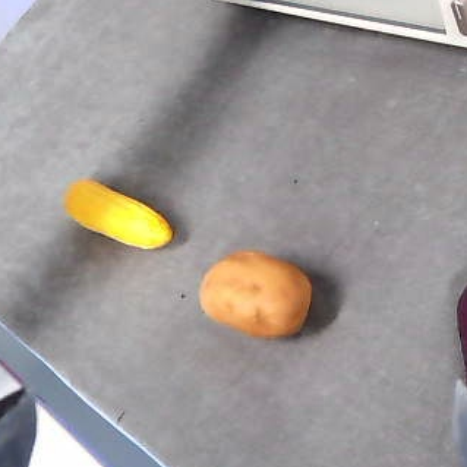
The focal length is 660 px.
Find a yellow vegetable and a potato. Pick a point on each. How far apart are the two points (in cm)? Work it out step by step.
Yellow vegetable: at (100, 208), depth ~ 60.7 cm
Potato: at (252, 292), depth ~ 47.4 cm
Difference in the image plane ~ 15.8 cm
Depth difference = 60.7 - 47.4 = 13.3 cm
Distance = sqrt(difference in the image plane**2 + depth difference**2) = sqrt(15.8**2 + 13.3**2) = 20.7 cm
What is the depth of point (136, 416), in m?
0.53
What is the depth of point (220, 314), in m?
0.49
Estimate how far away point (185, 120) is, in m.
0.67
